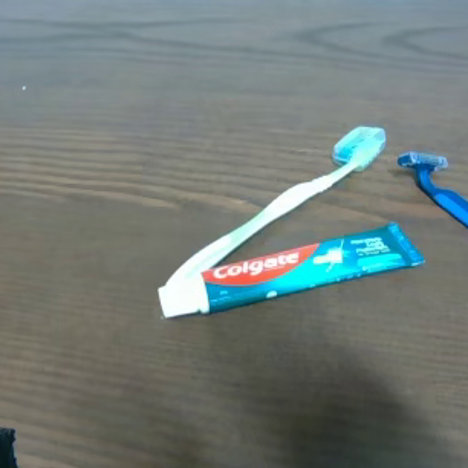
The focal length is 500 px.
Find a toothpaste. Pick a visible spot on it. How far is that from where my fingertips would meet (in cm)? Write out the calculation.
Where the fingertips would meet: pixel (238, 451), depth: about 9.5 cm
Toothpaste: pixel (367, 253), depth: about 27.5 cm
Ahead = object depth - fingertip depth = 27.5 - 9.5 = 18.0 cm
Right of the fingertips: about 7.0 cm
Down from the fingertips: about -4.6 cm
Straight-line distance = sqrt(ahead^2 + right^2 + down^2) = sqrt(18.0^2 + 7.0^2 + (-4.6)^2) = 19.9 cm
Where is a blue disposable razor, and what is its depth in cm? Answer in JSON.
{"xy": [425, 162], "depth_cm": 32.4}
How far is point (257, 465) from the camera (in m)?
0.214
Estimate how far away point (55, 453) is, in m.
0.220
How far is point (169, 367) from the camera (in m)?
0.247
